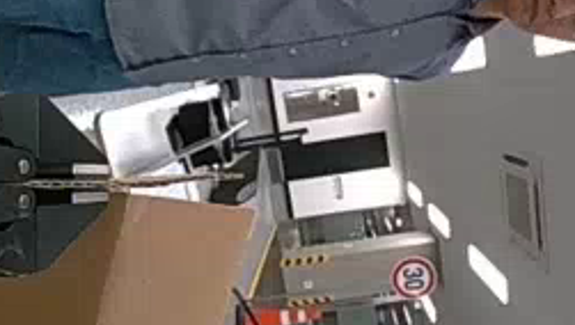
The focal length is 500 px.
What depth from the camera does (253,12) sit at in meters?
0.814

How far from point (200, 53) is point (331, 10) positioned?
0.235m

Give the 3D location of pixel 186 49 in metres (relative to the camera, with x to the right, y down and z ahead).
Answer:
(-0.170, -0.192, 0.860)

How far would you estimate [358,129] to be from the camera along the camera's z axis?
8068mm

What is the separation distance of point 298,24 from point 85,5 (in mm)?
349

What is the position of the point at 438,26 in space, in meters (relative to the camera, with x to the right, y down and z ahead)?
(0.258, -0.231, 0.841)

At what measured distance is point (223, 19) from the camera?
2.697 ft

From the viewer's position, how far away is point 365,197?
321.68 inches

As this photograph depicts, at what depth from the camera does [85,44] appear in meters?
0.907

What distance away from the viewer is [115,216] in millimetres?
280

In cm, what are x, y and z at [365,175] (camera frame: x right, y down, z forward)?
(129.2, 21.5, 814.0)

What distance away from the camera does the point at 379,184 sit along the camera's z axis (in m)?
8.180

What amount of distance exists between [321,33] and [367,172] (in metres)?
7.431

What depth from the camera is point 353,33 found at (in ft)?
2.729

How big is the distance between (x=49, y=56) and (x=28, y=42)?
4.1 centimetres

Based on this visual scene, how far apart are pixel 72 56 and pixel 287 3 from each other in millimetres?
417

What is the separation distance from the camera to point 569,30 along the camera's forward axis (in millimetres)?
784
